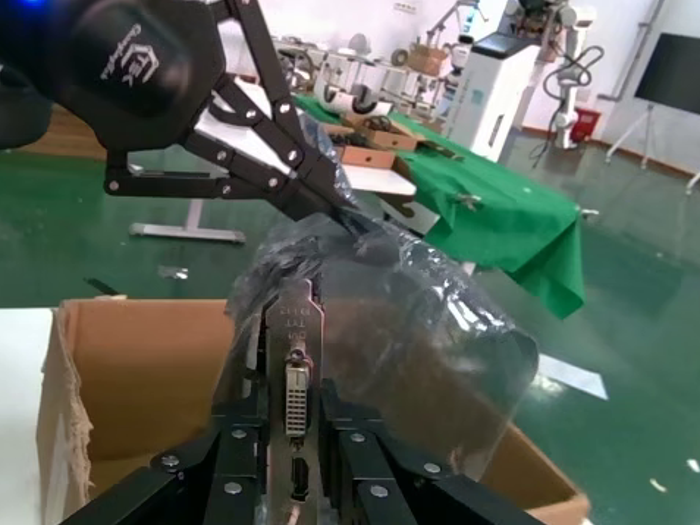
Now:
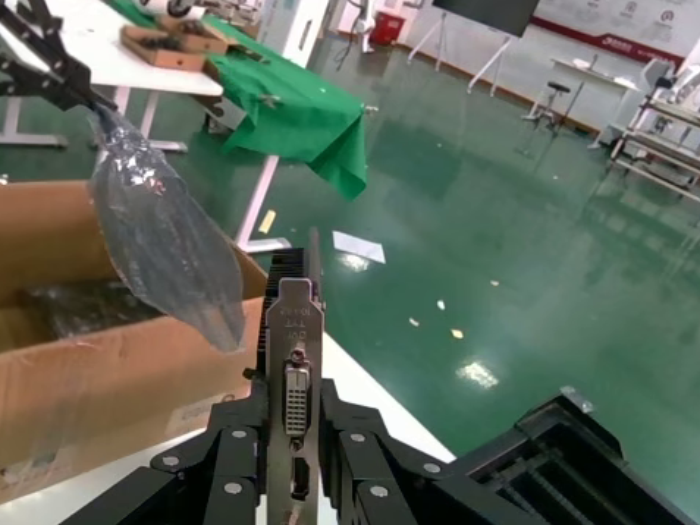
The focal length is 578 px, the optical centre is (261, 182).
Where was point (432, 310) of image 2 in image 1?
[678, 469]
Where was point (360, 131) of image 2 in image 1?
[575, 237]
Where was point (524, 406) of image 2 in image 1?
out of view
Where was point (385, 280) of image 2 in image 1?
[609, 422]
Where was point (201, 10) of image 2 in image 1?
[387, 106]
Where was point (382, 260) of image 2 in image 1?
[602, 395]
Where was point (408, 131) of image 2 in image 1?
[616, 237]
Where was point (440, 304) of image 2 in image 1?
[693, 464]
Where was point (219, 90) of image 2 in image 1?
[411, 189]
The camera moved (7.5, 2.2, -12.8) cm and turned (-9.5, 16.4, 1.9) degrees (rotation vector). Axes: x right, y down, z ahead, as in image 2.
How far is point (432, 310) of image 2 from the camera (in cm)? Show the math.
In image 1: (678, 469)
Lens distortion: too large to triangulate
Depth by eye ≈ 243.5 cm
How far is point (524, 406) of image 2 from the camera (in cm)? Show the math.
In image 1: out of view, so can't triangulate
Depth by eye ≈ 201.7 cm
